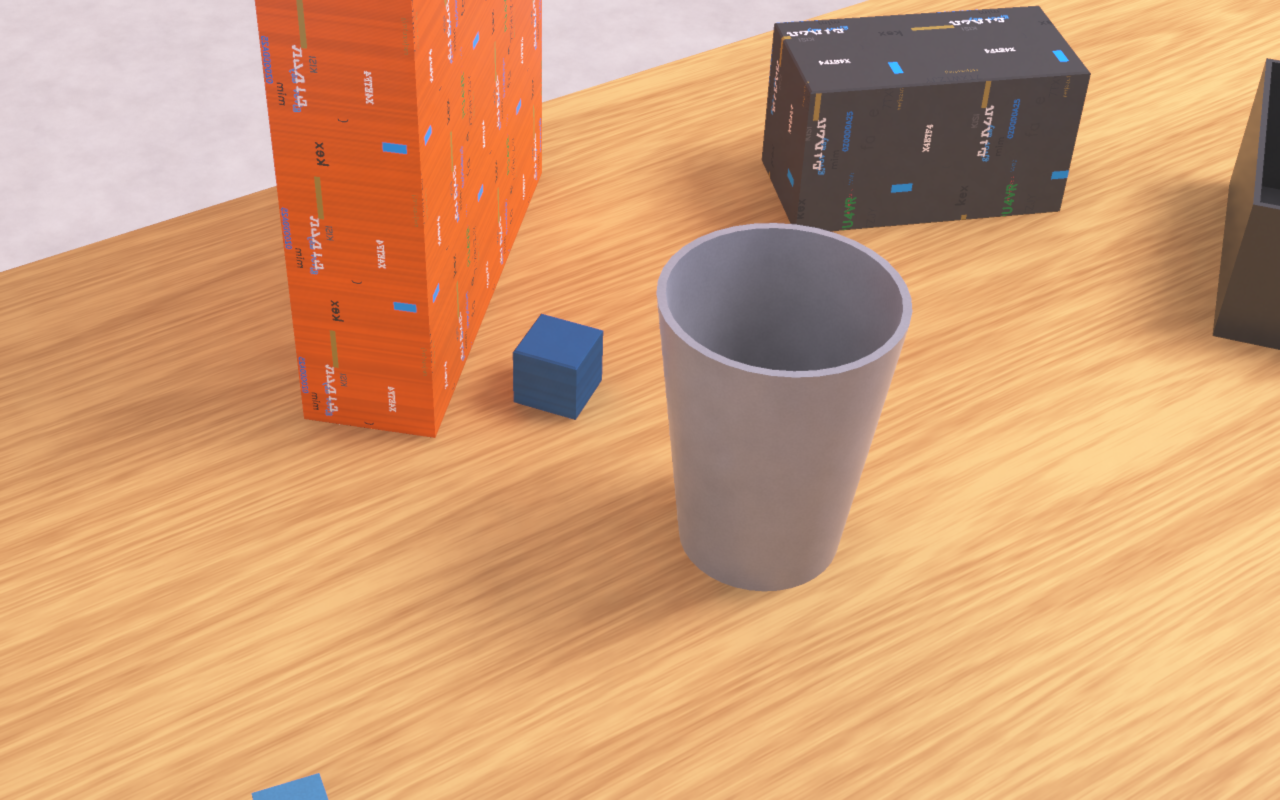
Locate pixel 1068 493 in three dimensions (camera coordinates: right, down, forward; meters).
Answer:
(0.163, 0.035, 0.670)

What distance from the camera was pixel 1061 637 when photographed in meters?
0.61

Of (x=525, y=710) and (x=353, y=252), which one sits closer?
(x=525, y=710)

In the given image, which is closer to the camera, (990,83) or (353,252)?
(353,252)

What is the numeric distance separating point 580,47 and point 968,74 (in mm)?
2038

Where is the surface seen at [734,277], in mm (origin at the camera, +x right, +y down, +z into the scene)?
(33, -43, 615)

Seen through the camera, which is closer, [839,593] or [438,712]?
[438,712]

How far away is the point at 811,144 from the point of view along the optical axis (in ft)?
2.51

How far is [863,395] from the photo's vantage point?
1.850ft

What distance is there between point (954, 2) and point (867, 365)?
47.8 centimetres

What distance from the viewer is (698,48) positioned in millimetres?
2755

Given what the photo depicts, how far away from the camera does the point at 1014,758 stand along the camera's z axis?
57.2cm

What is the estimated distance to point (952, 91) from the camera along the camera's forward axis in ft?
2.49

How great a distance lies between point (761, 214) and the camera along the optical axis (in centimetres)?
80.6

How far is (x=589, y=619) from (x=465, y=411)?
0.12m

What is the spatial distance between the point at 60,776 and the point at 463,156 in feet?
0.86

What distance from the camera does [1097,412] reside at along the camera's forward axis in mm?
707
